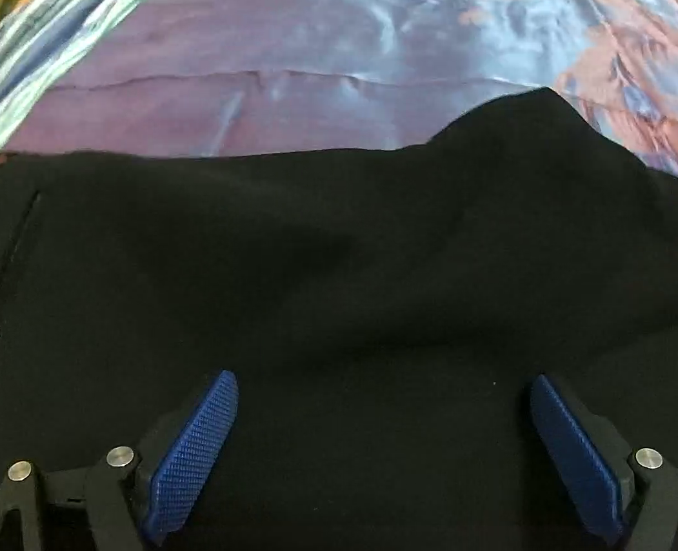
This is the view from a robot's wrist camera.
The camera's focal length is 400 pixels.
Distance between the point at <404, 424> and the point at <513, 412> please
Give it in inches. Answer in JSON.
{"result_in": 1.2}
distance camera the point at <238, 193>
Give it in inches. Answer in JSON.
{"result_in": 5.0}
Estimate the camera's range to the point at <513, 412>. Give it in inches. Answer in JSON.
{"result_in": 4.0}
